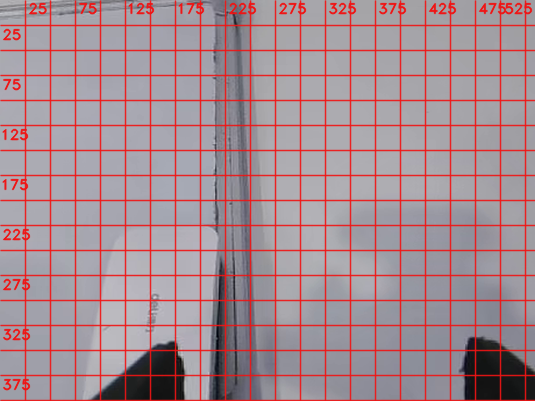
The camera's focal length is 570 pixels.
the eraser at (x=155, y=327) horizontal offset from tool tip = left 0.083 meters
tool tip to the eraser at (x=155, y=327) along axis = 0.159 meters
